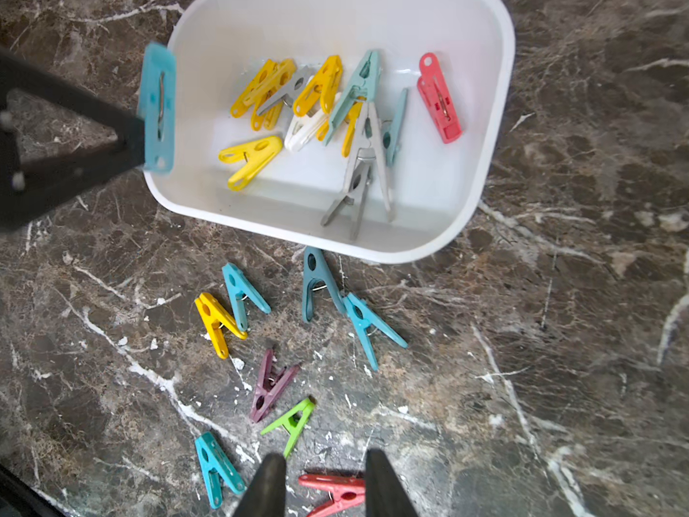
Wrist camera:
Which way, left or right, would I slide the gripper in a photo edit to move it toward the red clothespin at (433, 87)?
right
If you stood behind the lens, would the red clothespin at (433, 87) be on your right compared to the green clothespin at (291, 424)?
yes
